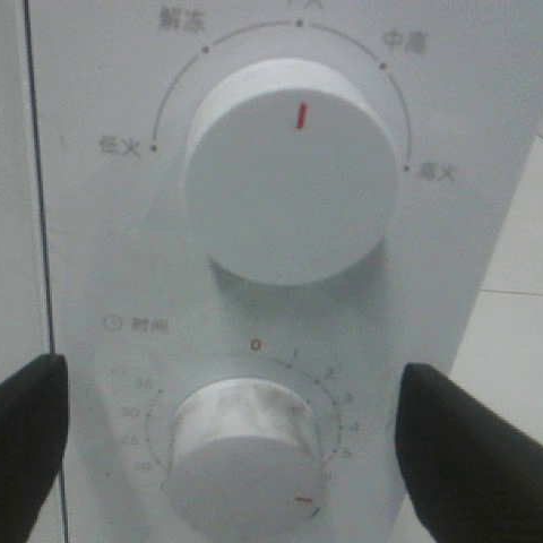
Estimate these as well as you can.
- width of the power knob near [291, 187] in scene: 3.5 cm
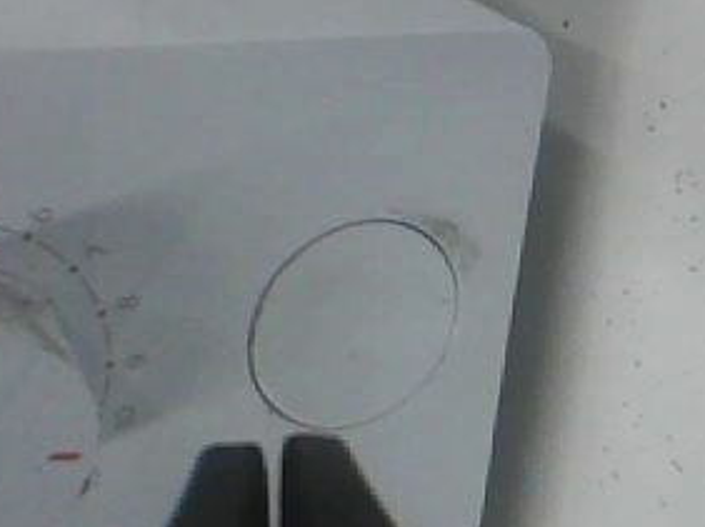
- width of the button near [353, 323] in scene: 3.5 cm
